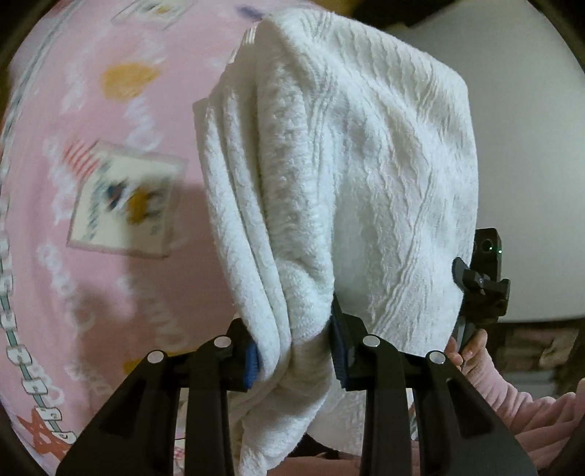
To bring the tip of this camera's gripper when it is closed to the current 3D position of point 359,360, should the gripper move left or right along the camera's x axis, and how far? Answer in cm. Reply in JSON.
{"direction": "right", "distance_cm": 2.5}

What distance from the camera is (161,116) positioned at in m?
0.29

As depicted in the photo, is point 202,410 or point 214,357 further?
point 214,357

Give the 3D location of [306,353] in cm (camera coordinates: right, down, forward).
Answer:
(0.6, 5.4, 10.0)

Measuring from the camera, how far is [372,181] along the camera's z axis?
0.13 m

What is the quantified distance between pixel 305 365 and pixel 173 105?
1.391ft

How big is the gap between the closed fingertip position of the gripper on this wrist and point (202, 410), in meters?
0.09

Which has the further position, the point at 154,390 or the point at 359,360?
the point at 359,360

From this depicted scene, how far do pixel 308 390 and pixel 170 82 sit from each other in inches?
19.08

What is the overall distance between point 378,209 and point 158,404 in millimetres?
143

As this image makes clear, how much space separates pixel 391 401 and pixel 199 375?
62mm

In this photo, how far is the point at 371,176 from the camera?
0.13 metres

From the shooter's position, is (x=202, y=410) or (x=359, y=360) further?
(x=359, y=360)

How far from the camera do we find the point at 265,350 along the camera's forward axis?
3.44 inches

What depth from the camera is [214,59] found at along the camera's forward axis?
34.7 cm

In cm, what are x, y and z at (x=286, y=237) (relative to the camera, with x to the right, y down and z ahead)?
(-0.4, -0.2, 10.1)

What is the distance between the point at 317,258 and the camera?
10.1 cm

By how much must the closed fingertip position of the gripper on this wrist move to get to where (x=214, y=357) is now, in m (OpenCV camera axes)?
(-0.029, 0.008, -0.059)

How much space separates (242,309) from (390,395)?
64 mm

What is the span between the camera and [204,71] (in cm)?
33.5

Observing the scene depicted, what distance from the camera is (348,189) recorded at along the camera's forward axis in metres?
0.13

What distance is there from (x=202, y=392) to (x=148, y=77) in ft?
1.55

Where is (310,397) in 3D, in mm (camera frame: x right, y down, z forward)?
(9, 85, 102)

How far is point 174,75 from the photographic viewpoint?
0.29 meters
